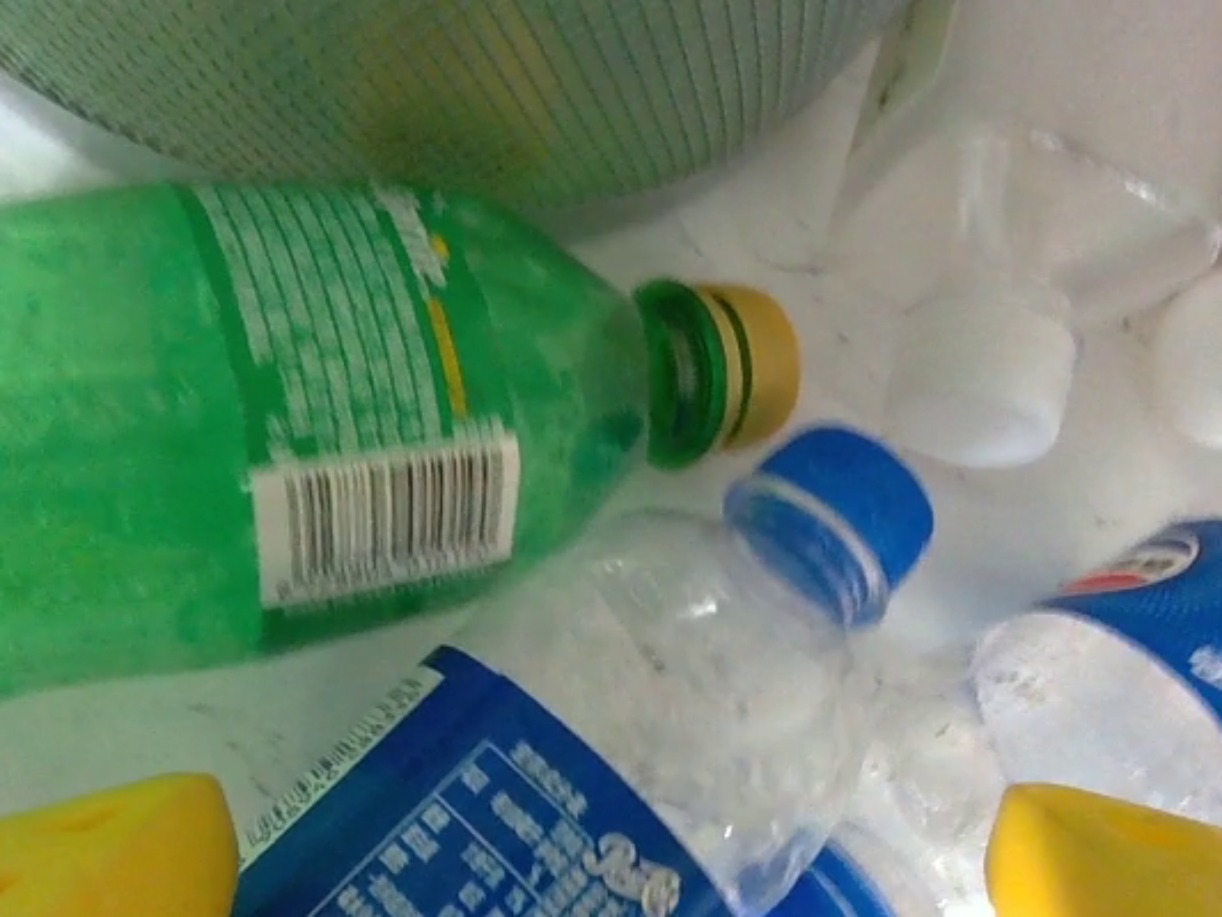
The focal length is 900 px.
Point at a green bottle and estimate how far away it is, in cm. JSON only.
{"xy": [145, 436], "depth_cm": 8.8}
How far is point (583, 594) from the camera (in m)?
0.117
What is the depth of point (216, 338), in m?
0.091
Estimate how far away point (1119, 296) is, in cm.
16.6
